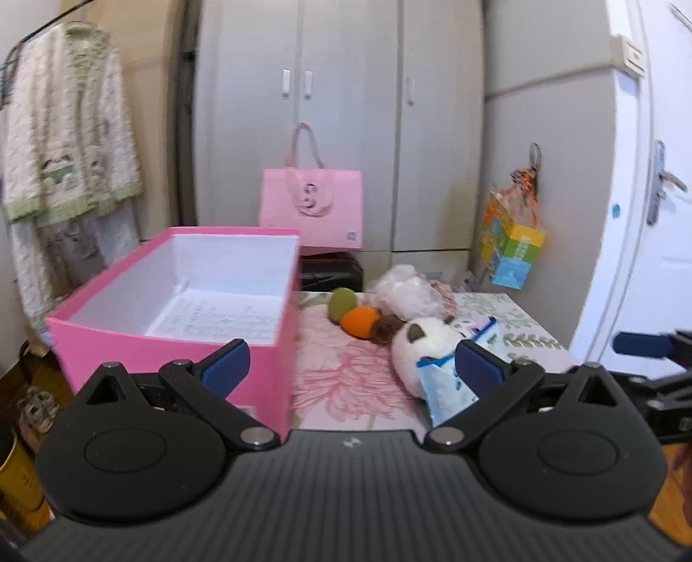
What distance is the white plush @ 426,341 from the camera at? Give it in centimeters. about 29 centimeters
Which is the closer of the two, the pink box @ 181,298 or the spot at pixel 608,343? the pink box @ 181,298
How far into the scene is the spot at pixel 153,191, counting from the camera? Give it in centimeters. about 107 centimeters
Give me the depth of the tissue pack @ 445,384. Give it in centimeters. about 23 centimeters
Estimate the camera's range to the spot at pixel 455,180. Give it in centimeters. about 115 centimeters
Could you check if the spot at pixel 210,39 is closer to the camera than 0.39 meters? no
